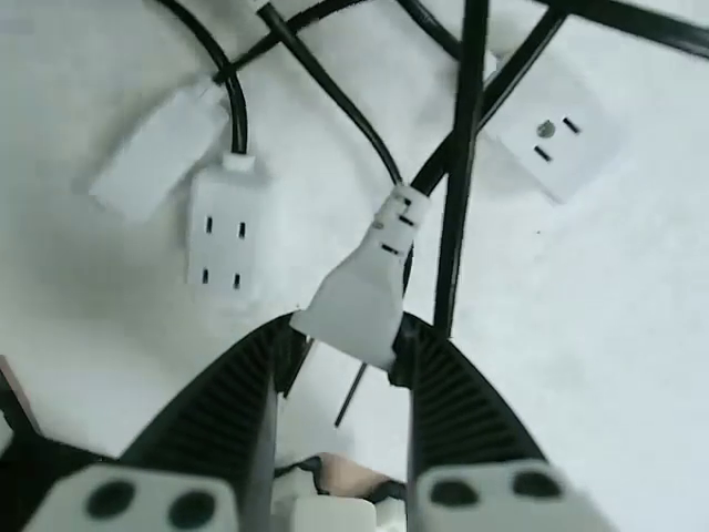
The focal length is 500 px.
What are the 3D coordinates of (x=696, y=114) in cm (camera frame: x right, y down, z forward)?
(12.3, -5.1, 17.8)

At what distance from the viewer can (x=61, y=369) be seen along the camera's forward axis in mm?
242

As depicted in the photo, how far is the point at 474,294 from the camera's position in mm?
215

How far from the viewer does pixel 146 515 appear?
0.227ft

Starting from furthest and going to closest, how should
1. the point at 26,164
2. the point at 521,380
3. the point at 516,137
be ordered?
the point at 521,380
the point at 26,164
the point at 516,137

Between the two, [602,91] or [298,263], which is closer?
[602,91]

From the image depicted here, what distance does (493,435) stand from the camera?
0.09 m

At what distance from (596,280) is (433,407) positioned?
14.3cm

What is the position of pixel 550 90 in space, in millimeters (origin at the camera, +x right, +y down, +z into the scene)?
(64, -53, 160)

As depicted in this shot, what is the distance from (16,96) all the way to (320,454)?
20.8cm

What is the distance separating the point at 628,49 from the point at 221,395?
0.555 feet

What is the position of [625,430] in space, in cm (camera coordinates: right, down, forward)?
(13.4, 8.3, 24.5)

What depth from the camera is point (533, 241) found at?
0.664 ft

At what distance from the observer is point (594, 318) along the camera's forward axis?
21.7 centimetres

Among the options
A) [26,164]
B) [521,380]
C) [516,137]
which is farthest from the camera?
[521,380]

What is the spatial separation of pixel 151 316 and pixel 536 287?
0.553 feet

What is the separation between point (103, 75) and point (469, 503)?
0.18 m

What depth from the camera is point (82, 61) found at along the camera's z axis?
0.18 metres

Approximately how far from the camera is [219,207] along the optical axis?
0.597ft

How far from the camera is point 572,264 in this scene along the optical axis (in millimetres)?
206

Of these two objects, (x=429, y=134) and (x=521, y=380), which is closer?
(x=429, y=134)

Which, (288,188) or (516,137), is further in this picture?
(288,188)
